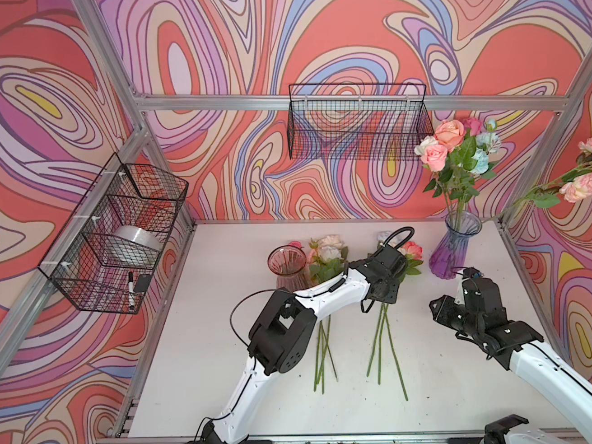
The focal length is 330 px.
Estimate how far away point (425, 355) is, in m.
0.91
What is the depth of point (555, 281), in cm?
101.0
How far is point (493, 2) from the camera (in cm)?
77.7
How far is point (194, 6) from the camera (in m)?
0.77
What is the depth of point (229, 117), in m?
0.97
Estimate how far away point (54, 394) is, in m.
0.66
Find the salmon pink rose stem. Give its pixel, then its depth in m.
(449, 133), 0.779 m
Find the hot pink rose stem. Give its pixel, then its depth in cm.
(474, 126), 88.1 cm
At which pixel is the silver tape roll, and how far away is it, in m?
(130, 237), 0.751 m
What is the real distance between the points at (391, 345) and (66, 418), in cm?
76.2
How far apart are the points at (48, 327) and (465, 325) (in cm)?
84.3
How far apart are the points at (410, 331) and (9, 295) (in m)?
0.89
